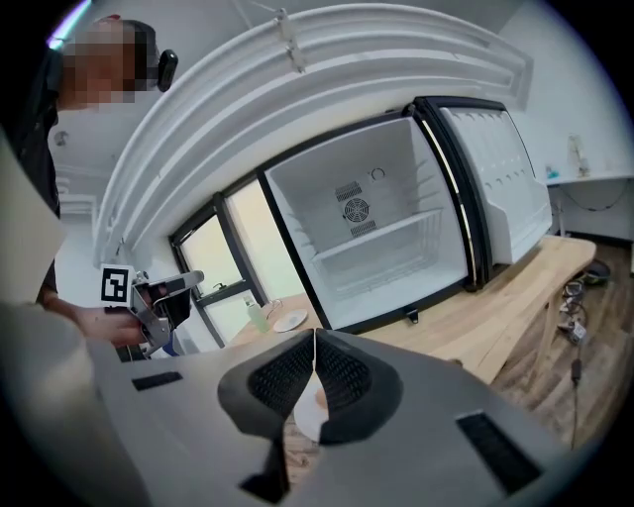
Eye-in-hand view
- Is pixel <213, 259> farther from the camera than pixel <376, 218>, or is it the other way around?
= pixel <213, 259>
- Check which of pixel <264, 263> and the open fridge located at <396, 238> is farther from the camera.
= pixel <264, 263>
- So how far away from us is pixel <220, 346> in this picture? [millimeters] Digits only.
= 1457
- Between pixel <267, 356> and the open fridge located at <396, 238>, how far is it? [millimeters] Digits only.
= 530
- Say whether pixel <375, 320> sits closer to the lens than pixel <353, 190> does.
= Yes.
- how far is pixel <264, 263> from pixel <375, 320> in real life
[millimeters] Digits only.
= 1128
